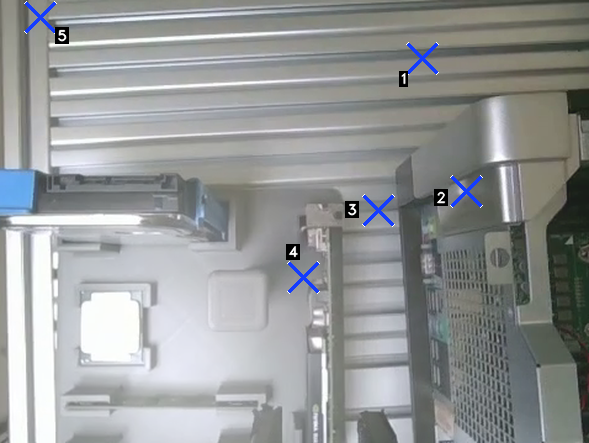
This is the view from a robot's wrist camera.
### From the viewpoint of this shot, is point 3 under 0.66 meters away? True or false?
True.

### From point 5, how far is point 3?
Approximately 0.314 meters.

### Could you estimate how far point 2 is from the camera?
Approximately 0.267 meters.

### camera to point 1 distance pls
Approximately 0.396 meters.

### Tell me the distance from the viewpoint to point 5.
Approximately 0.391 meters.

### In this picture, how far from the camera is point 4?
Approximately 0.370 meters.

